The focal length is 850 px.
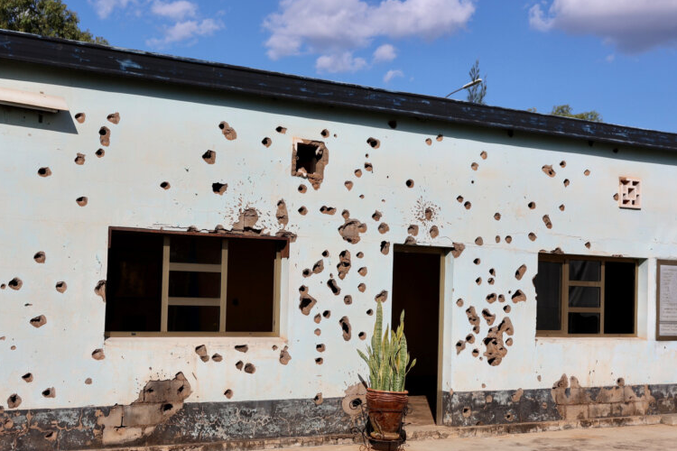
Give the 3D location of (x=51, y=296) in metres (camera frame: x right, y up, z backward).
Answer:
(-2.91, -0.72, -8.52)

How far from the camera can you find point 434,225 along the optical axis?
1101 centimetres

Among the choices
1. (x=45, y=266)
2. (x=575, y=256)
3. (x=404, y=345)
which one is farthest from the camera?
(x=575, y=256)

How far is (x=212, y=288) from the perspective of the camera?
33.2ft

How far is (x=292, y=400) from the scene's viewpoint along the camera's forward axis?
9.84 m

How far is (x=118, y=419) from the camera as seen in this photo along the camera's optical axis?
28.9ft

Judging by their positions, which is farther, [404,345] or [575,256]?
[575,256]

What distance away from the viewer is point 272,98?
9.95 metres

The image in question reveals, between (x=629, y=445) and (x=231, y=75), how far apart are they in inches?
263

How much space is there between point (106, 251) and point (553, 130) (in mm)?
6433

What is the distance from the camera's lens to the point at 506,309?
11.5 meters

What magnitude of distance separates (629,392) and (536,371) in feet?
6.07

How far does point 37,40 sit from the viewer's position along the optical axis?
8368 mm

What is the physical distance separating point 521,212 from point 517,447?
128 inches

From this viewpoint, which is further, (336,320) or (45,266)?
(336,320)

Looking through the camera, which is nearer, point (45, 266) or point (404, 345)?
point (45, 266)

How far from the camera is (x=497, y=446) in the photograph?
33.9 feet

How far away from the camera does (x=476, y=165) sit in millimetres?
11432

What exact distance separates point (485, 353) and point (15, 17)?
27.4 metres

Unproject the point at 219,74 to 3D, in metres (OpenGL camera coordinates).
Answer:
(-1.32, 1.67, -9.42)

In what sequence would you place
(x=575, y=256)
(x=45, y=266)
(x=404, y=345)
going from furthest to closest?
(x=575, y=256) > (x=404, y=345) > (x=45, y=266)

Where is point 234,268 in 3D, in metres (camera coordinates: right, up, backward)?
(-1.78, -0.73, -14.47)

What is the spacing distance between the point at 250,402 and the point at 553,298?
5.06m
